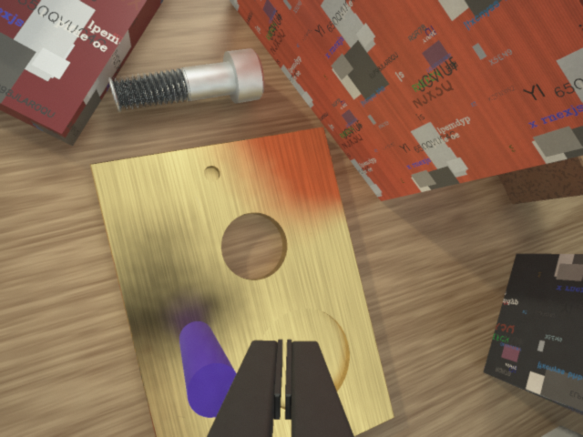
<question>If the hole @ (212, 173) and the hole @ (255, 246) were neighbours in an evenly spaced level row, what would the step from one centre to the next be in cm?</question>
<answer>4 centimetres</answer>
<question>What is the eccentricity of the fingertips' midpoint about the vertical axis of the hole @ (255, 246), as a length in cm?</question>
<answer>3 centimetres</answer>
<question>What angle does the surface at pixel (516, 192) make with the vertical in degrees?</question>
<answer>0 deg</answer>
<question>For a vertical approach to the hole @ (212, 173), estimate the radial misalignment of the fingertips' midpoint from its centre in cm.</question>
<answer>7 centimetres</answer>
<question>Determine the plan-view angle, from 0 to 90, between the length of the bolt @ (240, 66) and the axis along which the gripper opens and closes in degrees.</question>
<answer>18 deg</answer>
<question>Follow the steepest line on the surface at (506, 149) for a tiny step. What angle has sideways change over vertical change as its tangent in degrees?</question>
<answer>0 deg</answer>
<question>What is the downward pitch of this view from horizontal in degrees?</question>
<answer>71 deg</answer>
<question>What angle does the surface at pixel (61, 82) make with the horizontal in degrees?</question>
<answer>0 deg</answer>
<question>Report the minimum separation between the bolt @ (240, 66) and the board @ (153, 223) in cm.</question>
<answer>2 centimetres</answer>
